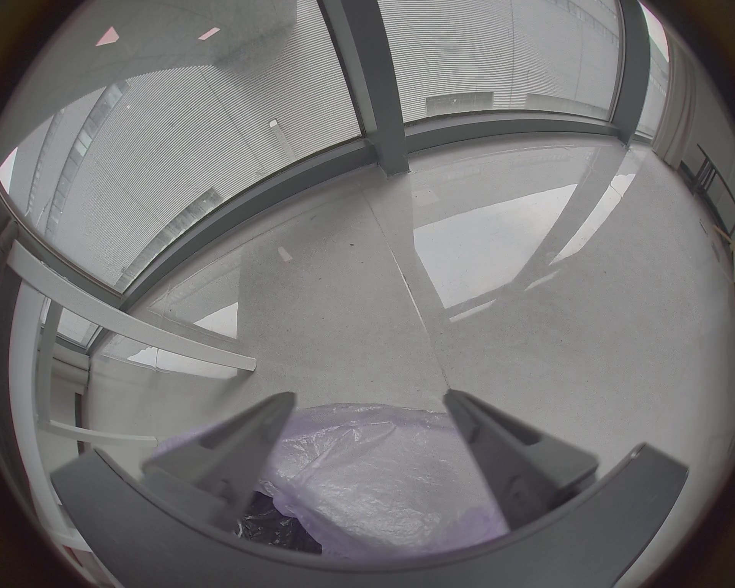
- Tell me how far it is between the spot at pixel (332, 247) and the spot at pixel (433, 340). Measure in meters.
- roughly 0.271 meters
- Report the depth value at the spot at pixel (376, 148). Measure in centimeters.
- roughly 43.8 centimeters
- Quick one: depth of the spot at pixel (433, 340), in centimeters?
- roughly 29.1 centimeters
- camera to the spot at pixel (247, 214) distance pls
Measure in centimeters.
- roughly 55.0 centimeters
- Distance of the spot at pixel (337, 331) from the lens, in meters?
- roughly 0.332 meters
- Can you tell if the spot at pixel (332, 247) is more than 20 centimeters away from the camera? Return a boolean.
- true
